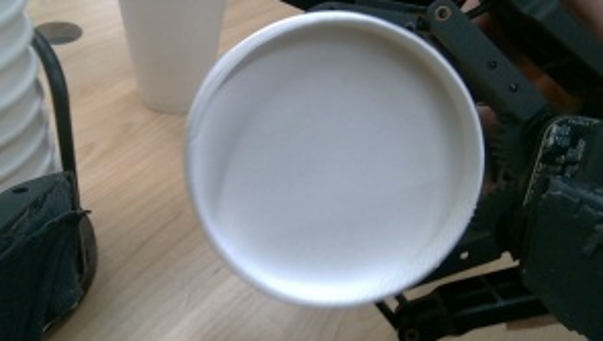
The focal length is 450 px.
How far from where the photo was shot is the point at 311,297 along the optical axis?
94mm

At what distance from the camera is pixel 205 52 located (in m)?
0.332

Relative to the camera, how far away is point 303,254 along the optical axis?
0.096 meters

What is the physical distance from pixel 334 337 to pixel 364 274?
0.523 feet

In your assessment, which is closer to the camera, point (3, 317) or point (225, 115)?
point (3, 317)

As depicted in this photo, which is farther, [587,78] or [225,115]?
[587,78]

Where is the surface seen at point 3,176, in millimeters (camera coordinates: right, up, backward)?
(-114, -2, -157)

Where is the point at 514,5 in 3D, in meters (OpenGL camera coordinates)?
(0.065, 0.052, -0.146)

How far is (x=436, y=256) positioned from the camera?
0.097 meters

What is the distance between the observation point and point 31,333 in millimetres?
68

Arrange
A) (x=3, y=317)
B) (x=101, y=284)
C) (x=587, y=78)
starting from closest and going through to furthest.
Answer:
1. (x=3, y=317)
2. (x=587, y=78)
3. (x=101, y=284)

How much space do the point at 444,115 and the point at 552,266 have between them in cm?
3.5

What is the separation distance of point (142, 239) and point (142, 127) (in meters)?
0.112

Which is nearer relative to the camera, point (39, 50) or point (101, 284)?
point (39, 50)

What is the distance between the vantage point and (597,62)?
14.5 centimetres

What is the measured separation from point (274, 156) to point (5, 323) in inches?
2.28

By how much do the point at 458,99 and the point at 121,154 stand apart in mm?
276

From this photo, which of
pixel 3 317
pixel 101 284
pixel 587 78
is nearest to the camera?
pixel 3 317

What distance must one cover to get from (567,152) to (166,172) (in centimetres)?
24.2

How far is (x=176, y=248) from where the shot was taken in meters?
0.264

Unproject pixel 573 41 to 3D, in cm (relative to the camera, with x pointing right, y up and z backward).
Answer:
(8.2, 3.9, -14.5)

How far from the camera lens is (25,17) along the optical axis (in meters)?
0.152

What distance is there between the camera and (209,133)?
0.091 m
